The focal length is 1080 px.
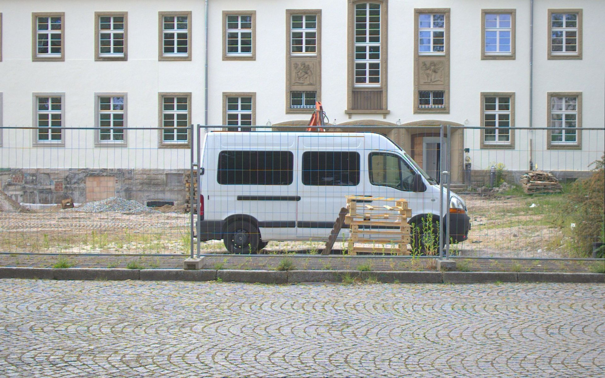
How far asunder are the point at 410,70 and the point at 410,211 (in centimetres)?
3203

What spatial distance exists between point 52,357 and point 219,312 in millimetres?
2800

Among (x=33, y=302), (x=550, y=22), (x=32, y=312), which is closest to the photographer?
(x=32, y=312)

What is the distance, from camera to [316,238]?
20731 mm

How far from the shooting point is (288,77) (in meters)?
49.3

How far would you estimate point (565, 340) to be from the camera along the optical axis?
30.8ft

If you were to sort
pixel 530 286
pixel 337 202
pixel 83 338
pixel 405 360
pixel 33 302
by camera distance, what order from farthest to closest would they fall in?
1. pixel 337 202
2. pixel 530 286
3. pixel 33 302
4. pixel 83 338
5. pixel 405 360

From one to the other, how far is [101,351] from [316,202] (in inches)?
480

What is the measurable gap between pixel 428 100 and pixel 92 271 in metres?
35.3

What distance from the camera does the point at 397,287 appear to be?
1413 cm

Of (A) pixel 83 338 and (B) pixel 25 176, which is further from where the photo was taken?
(B) pixel 25 176

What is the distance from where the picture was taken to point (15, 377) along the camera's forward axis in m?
7.68

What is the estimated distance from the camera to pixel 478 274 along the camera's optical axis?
48.2 feet

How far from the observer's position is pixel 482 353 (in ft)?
29.2

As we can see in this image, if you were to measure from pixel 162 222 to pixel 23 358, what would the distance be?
2502 centimetres

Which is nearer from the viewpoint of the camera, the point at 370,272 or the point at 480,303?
the point at 480,303

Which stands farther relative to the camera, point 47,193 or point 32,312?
point 47,193

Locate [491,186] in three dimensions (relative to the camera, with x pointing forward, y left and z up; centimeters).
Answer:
(4857, -857, -4)

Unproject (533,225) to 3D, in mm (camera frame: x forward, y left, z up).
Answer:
(25976, -5612, -972)

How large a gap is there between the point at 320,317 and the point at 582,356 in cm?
284

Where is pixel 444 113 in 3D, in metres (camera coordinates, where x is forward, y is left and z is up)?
(48.74, -6.50, 3.19)

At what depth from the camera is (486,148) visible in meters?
48.6

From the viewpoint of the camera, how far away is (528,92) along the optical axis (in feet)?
159
